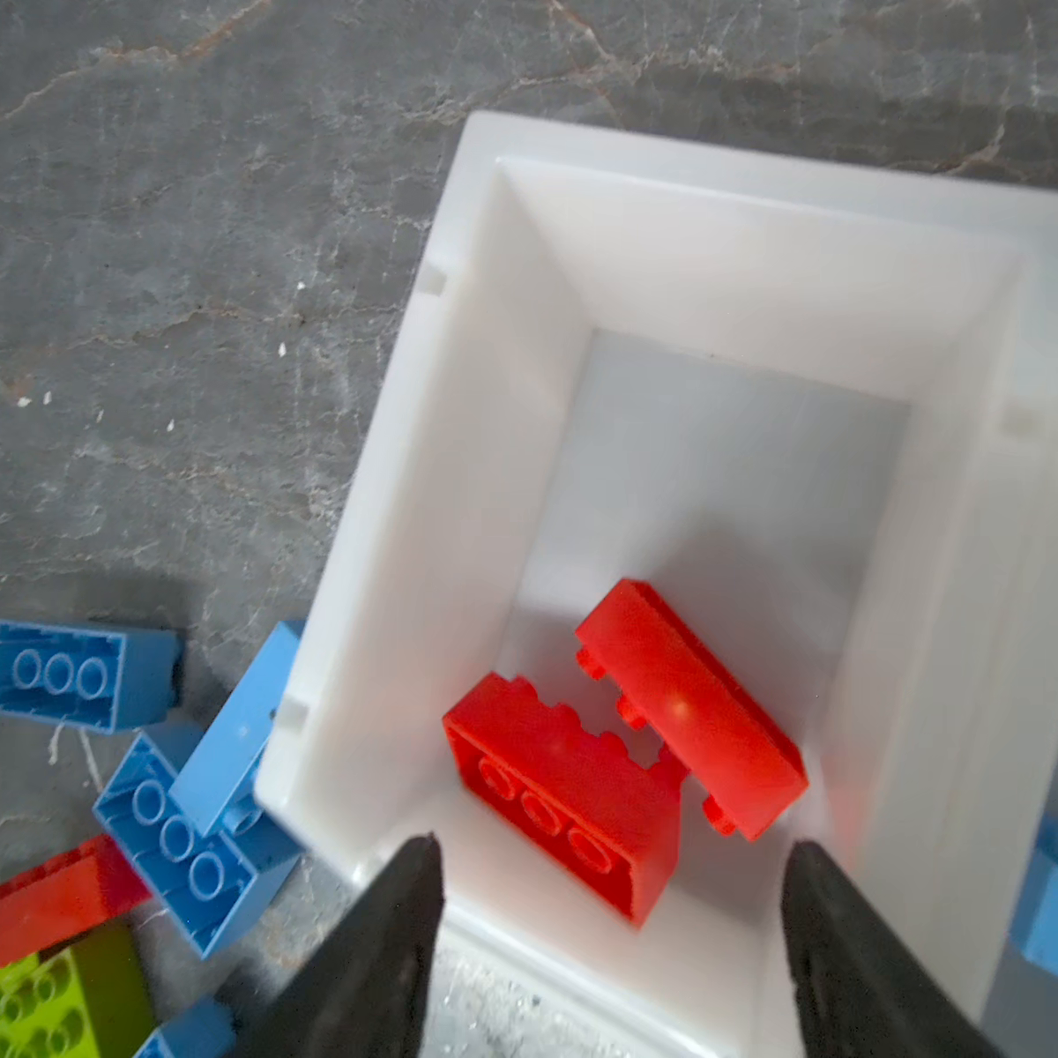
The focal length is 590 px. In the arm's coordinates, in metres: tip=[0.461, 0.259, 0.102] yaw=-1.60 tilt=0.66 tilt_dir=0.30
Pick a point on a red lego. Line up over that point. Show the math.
Red lego: at (682, 696)
Going straight down, the gripper lands at: (667, 777)
Offset right in the image ~ 0.005 m
Offset up in the image ~ 0.019 m
Image right, in the arm's axes = (cos(yaw), sin(yaw)) = (cos(-1.60), sin(-1.60)) = (-0.029, -1.000)
Image up, in the arm's axes = (-sin(yaw), cos(yaw)) = (1.000, -0.029)
Move = offset right * image right + offset up * image up = 0.005 * (-0.029, -1.000) + 0.019 * (1.000, -0.029) = (0.019, -0.006) m
Goal = tip + move = (0.461, 0.259) + (0.019, -0.006) = (0.480, 0.253) m
Distance to move = sqrt(0.019**2 + (-0.006)**2) = 0.01992 m
Already lined up (within 0.02 m)? 0.01992 < 0.02, so yes
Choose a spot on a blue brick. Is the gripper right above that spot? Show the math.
Blue brick: at (89, 677)
Going straight down, the gripper lands at: (667, 777)
Offset right in the image ~ -0.210 m
Offset up in the image ~ 0.020 m
Image right, in the arm's axes = (cos(yaw), sin(yaw)) = (cos(-1.60), sin(-1.60)) = (-0.029, -1.000)
Image up, in the arm's axes = (-sin(yaw), cos(yaw)) = (1.000, -0.029)
Move = offset right * image right + offset up * image up = -0.210 * (-0.029, -1.000) + 0.020 * (1.000, -0.029) = (0.026, 0.209) m
Goal = tip + move = (0.461, 0.259) + (0.026, 0.209) = (0.487, 0.468) m
Distance to move = sqrt(0.026**2 + 0.209**2) = 0.211 m
Lined up (within 0.02 m)? 0.211 >= 0.02, so no
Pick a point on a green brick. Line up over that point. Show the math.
Green brick: at (71, 1004)
Going straight down, the gripper lands at: (667, 777)
Offset right in the image ~ -0.207 m
Offset up in the image ~ -0.082 m
Image right, in the arm's axes = (cos(yaw), sin(yaw)) = (cos(-1.60), sin(-1.60)) = (-0.029, -1.000)
Image up, in the arm's axes = (-sin(yaw), cos(yaw)) = (1.000, -0.029)
Move = offset right * image right + offset up * image up = -0.207 * (-0.029, -1.000) + (-0.082) * (1.000, -0.029) = (-0.076, 0.209) m
Goal = tip + move = (0.461, 0.259) + (-0.076, 0.209) = (0.385, 0.468) m
Distance to move = sqrt((-0.076)**2 + 0.209**2) = 0.222 m
Already lined up (within 0.02 m)? 0.222 >= 0.02, so no
